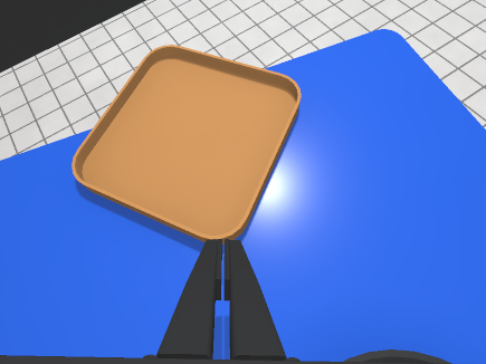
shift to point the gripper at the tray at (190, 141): Left by 0.026 meters; up by 0.034 meters
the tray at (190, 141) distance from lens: 0.246 meters
